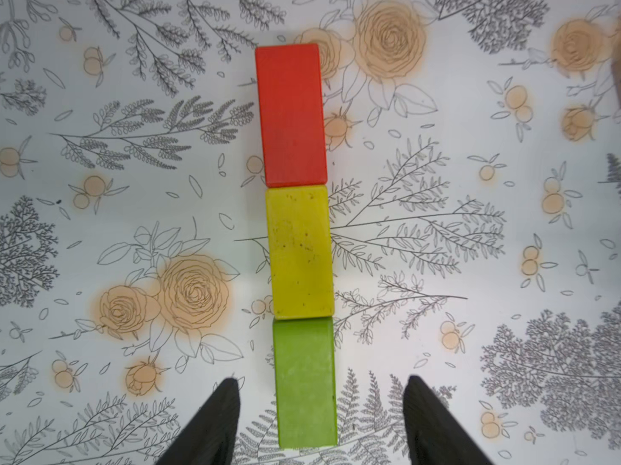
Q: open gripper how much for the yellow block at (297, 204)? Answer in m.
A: 0.029 m
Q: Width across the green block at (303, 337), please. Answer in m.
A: 0.029 m
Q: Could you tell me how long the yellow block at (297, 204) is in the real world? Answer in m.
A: 0.059 m
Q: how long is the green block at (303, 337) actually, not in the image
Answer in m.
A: 0.061 m
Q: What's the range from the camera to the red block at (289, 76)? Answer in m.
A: 0.130 m
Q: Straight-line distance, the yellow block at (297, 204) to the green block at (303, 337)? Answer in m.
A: 0.060 m
